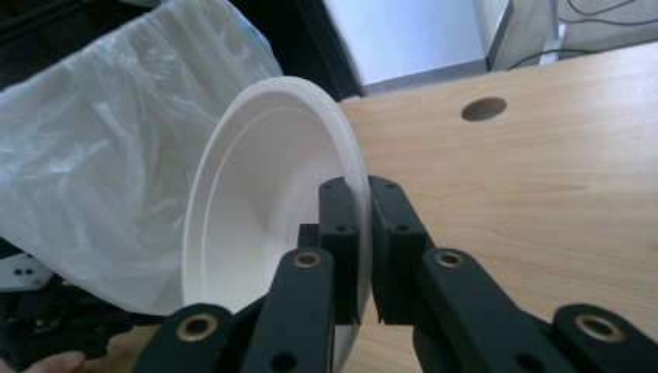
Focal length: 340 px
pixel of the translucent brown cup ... not found
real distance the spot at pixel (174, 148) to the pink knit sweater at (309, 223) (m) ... not found
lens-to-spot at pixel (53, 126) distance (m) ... 0.19
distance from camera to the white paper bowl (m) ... 0.20
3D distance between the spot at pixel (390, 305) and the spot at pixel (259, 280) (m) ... 0.13
